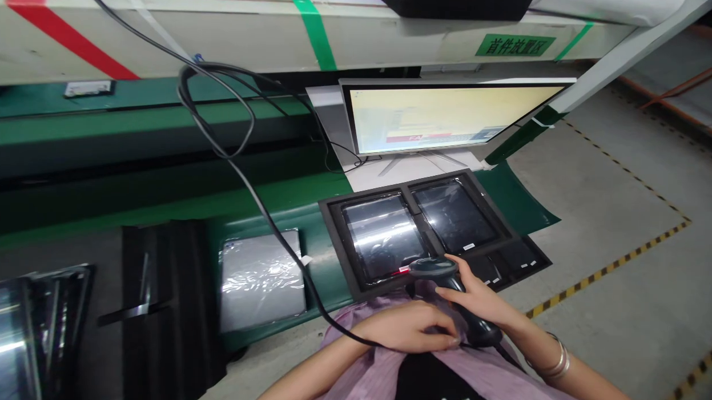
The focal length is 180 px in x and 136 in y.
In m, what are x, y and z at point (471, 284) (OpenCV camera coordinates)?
(0.175, 0.175, 0.247)

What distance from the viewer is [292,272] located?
490mm

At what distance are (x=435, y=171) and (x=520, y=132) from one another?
0.888 ft

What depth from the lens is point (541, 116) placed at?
334 millimetres

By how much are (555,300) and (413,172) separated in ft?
5.404

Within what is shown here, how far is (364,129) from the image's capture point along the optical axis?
38.2 cm

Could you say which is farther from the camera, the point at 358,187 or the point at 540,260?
the point at 540,260

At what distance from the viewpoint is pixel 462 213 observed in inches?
17.03

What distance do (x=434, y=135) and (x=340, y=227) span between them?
0.387 m

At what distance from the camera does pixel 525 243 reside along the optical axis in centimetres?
65.3

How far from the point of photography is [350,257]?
1.394 ft

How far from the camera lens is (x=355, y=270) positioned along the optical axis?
414 millimetres

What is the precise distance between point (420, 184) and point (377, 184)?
0.145 meters

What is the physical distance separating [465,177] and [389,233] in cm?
66.5

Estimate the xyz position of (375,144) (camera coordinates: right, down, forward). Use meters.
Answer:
(0.050, -0.188, 0.469)

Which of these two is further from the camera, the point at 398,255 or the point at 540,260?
the point at 540,260

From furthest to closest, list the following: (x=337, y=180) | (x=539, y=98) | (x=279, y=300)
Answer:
(x=337, y=180)
(x=279, y=300)
(x=539, y=98)

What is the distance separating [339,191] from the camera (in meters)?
0.590

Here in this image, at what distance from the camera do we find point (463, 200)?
0.450 meters

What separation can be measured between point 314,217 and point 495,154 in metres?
0.618

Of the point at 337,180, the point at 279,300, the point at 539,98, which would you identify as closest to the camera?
the point at 539,98

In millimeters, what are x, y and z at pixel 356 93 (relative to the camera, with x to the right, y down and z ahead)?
(1, -211, 278)
